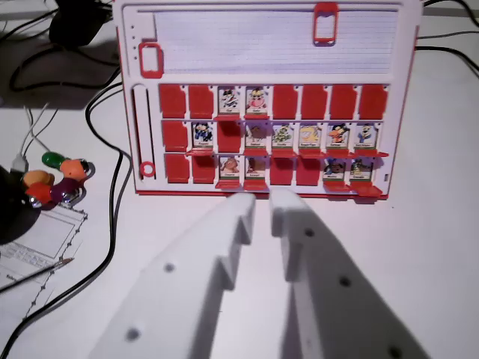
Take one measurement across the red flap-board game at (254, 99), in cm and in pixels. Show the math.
True size ≈ 30.3 cm
Edge pixels: (125, 99), (404, 99)
Size in pixels = 404 - 125 = 279 px
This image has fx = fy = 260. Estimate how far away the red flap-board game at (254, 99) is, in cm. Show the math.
Distance from the camera = focal length * true size / size in pixels = 260 * 30.3 / 279 = 28.2 cm
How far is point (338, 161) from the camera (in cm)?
30.3
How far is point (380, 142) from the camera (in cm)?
29.5
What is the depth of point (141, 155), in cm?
31.2
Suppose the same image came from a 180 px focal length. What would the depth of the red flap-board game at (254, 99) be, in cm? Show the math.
Distance from the camera = focal length * true size / size in pixels = 180 * 30.3 / 279 = 19.5 cm
